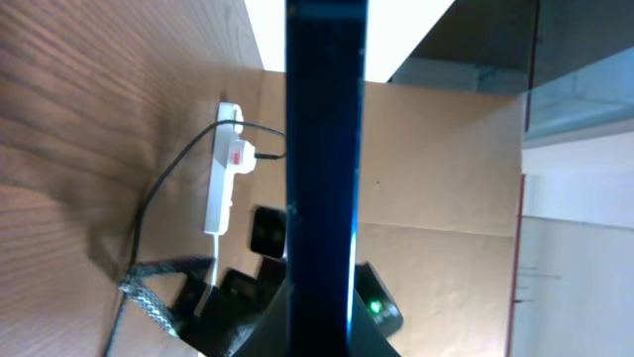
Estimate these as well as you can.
**Question:** Compute the depth of the spot at (x=168, y=119) in camera coordinates. In cm, please.
**Answer:** about 32.2cm

**Question:** What's the difference between how far the spot at (x=513, y=327) is and how far the spot at (x=94, y=179) is from the camera in cm?
**Answer:** about 270.3cm

**Question:** The spot at (x=55, y=36) nearer to the lens than the spot at (x=610, y=178)?
**Answer:** yes

**Question:** From the camera, how far is the spot at (x=354, y=337) in cm?
**Answer:** about 6.2cm

**Question:** So how far away from us is the spot at (x=400, y=194) in this picture in cm?
**Answer:** about 91.0cm

